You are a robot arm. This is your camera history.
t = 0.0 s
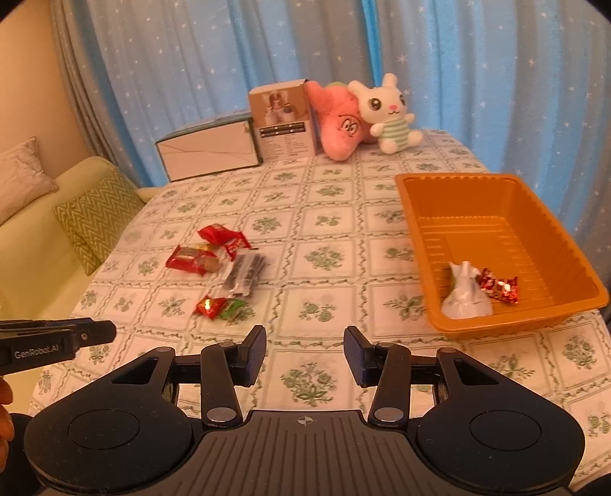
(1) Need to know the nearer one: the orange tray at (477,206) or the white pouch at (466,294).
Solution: the white pouch
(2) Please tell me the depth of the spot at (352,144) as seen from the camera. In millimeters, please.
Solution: 600 mm
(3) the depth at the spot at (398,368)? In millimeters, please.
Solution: 77 mm
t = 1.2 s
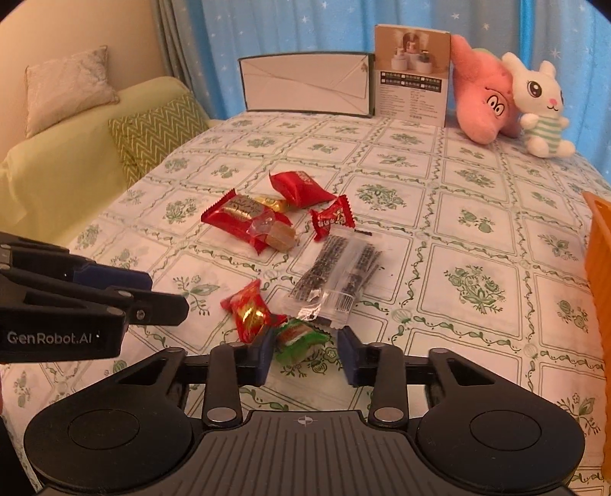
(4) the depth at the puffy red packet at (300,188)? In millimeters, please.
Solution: 255 mm
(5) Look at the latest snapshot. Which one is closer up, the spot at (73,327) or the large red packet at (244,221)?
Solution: the spot at (73,327)
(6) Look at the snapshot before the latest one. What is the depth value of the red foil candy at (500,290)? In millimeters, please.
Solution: 272 mm
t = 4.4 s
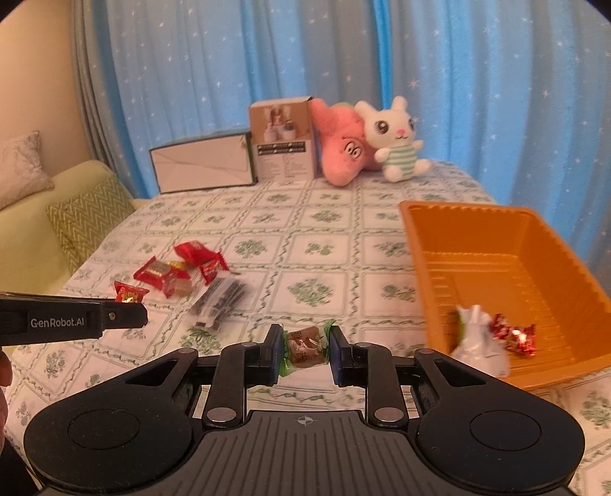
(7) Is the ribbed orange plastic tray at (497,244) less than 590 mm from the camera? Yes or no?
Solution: yes
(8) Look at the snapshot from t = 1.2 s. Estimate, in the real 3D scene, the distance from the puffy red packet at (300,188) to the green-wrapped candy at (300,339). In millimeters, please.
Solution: 145 mm
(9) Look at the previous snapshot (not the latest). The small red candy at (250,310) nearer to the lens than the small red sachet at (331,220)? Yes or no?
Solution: yes
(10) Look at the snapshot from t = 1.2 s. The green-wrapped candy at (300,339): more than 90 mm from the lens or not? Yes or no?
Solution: yes
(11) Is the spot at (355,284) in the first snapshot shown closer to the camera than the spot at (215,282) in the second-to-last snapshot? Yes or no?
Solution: no
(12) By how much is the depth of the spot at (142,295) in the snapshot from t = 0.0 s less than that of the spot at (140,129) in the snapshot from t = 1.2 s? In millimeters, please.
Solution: 537 mm
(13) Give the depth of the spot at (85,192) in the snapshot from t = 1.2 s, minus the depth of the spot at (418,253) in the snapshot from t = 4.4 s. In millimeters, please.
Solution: 659 mm
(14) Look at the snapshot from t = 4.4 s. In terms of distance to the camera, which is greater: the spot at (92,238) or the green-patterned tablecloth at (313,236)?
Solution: the spot at (92,238)
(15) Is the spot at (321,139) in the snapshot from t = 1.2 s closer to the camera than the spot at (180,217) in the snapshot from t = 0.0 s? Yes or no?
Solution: yes
